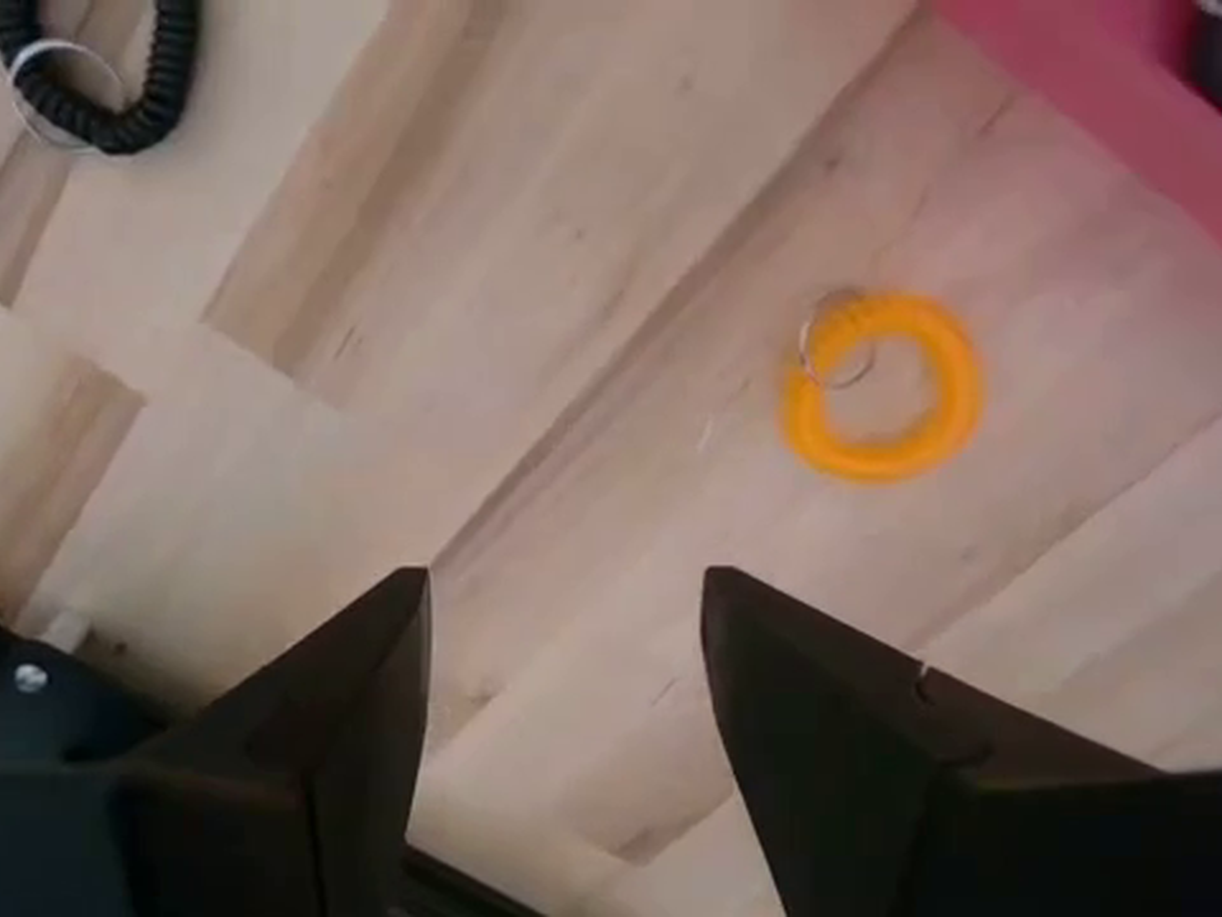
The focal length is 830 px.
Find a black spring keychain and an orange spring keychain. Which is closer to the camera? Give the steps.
Black spring keychain: pixel (1210, 49), depth ≈ 17.6 cm
Orange spring keychain: pixel (871, 317), depth ≈ 20.7 cm
Compare the depths: 17.6 < 20.7
Closer: black spring keychain
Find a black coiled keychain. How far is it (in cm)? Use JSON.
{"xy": [123, 131], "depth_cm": 19.0}
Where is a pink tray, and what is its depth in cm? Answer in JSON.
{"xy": [1095, 52], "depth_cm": 18.3}
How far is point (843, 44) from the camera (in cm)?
18.4
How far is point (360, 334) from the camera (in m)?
0.22
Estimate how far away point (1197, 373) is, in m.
0.21
